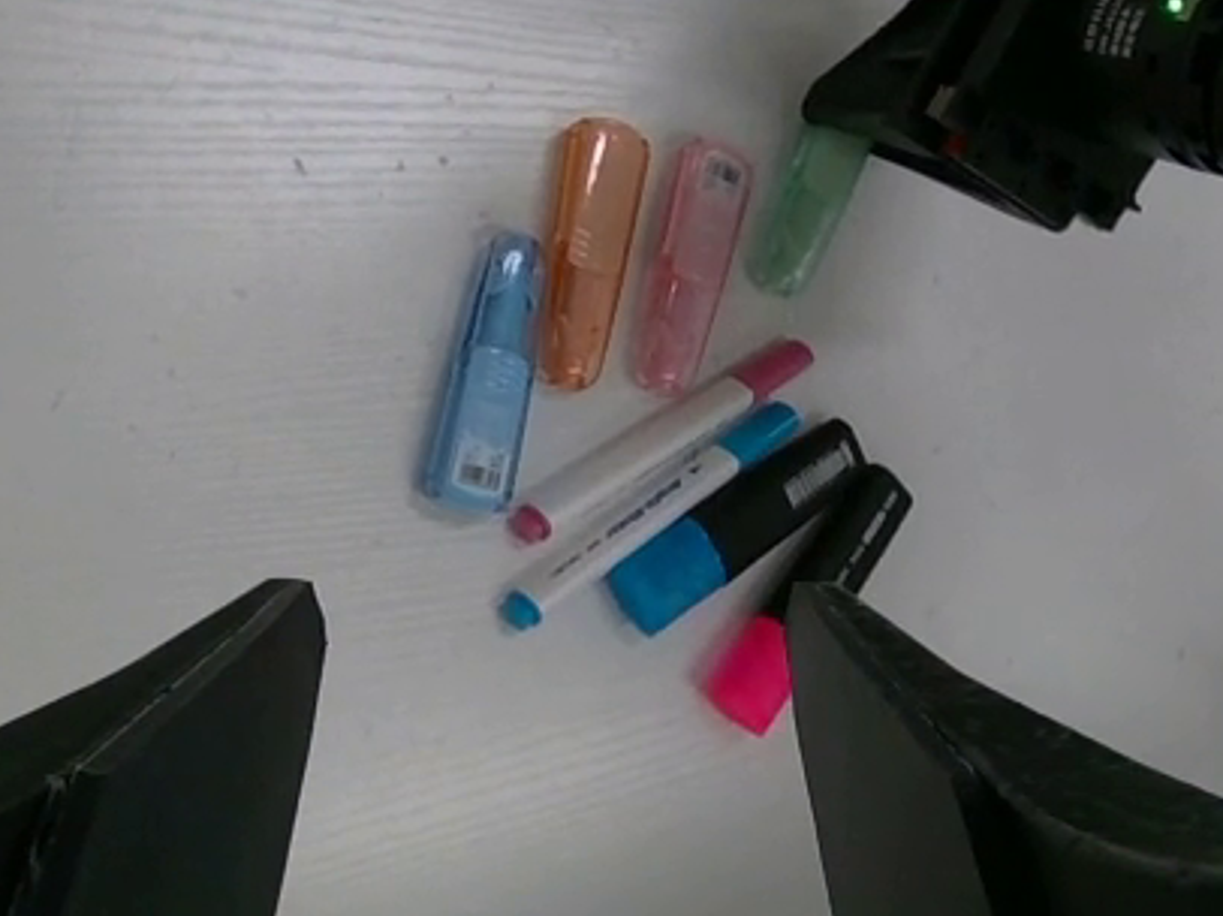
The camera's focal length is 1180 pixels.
estimated width of the blue cap at x=679, y=567 = 25 millimeters
